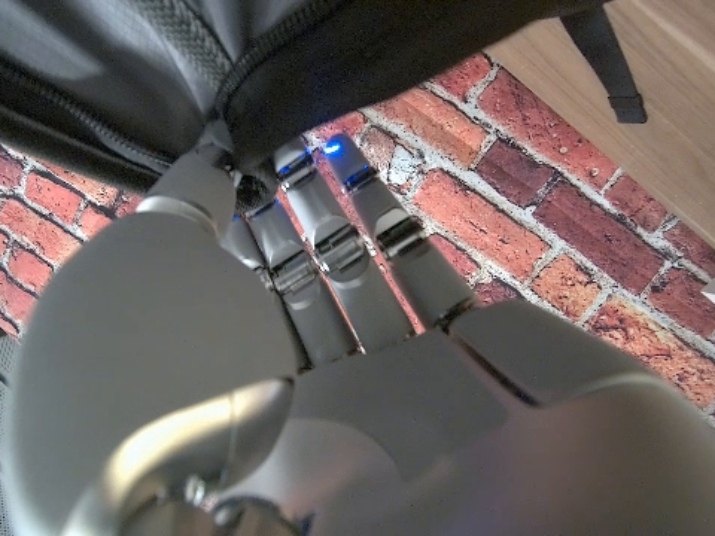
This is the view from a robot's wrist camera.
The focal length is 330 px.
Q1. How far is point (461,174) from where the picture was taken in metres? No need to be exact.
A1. 0.49 m

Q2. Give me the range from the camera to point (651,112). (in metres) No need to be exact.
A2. 0.38 m

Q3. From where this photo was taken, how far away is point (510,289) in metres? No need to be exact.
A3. 0.51 m

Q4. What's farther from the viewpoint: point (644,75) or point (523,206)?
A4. point (523,206)

